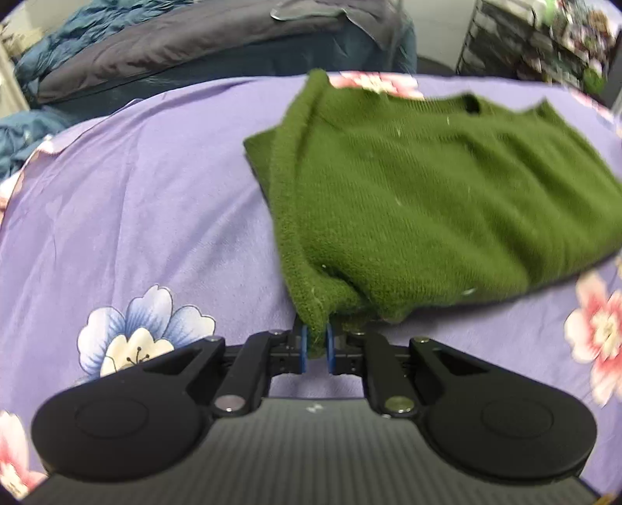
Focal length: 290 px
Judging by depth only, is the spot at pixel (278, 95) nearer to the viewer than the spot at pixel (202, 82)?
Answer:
yes
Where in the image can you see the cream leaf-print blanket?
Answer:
not in frame
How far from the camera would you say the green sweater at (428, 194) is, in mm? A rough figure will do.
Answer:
220
